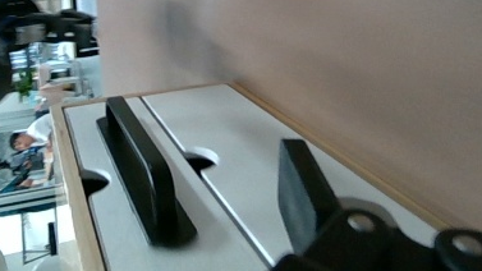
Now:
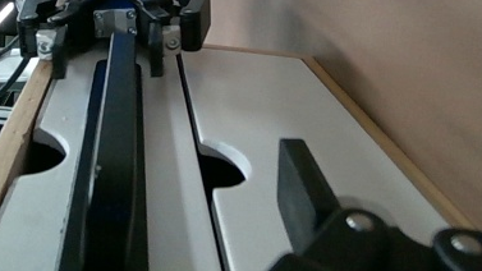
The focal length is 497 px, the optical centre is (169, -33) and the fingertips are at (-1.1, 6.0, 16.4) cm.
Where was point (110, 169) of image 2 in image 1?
[155, 166]
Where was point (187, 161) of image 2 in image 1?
[180, 162]
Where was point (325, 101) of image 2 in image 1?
[251, 108]
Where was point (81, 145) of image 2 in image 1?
[116, 170]
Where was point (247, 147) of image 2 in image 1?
[213, 146]
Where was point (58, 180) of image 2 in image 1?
[114, 191]
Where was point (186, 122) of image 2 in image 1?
[167, 139]
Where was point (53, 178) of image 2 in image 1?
[110, 190]
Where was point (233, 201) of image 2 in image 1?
[216, 179]
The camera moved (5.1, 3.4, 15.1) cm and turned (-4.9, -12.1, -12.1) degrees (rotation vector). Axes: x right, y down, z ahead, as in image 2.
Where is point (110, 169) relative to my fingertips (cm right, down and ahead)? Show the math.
Same point in image 1: (155, 166)
Lens distortion: small
With the camera's turn undone = (155, 166) rotated by (4.9, 12.1, 12.1) degrees = (223, 124)
Shift in x = 223 - 110 = 113 px
Pixels from centre = 223 - 169 = 54 px
Depth = (focal length * move right - pixels from centre * move ahead) / shift = (497 * 5.1 - 54 * 15.1) / 113 = (2534.7 - 815.4) / 113 = 1719.3 / 113 = 15.2 cm
Right of the camera = (x - centre x) * depth / focal length = (110 - 169) * 15.2 / 497 = -1.8 cm
Down from the camera = (y - centre y) * depth / focal length = (169 - (-33)) * 15.2 / 497 = 6.2 cm
Offset = (right, down, depth) - fingertips = (-1.8, 6.2, 15.2) - (-1.1, 6.0, 16.4) = (-0.7, 0.2, -1.2) cm
Between the fingers? yes
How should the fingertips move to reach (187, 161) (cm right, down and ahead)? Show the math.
Same point in image 1: (180, 162)
Lens distortion: small
With the camera's turn undone = (180, 162) rotated by (4.9, 12.1, 12.1) degrees = (248, 127)
Shift in x = 248 - 187 = 61 px
Pixels from centre = 248 - 169 = 79 px
Depth = (focal length * move right - pixels from centre * move ahead) / shift = (497 * 5.1 - 79 * 15.1) / 61 = (2534.7 - 1192.9) / 61 = 1341.8 / 61 = 22.0 cm
Right of the camera = (x - centre x) * depth / focal length = (187 - 169) * 22.0 / 497 = 0.8 cm
Down from the camera = (y - centre y) * depth / focal length = (161 - (-33)) * 22.0 / 497 = 8.6 cm
Offset = (right, down, depth) - fingertips = (0.8, 8.6, 22.0) - (-1.1, 6.0, 16.4) = (1.9, 2.6, 5.6) cm
Between the fingers? no
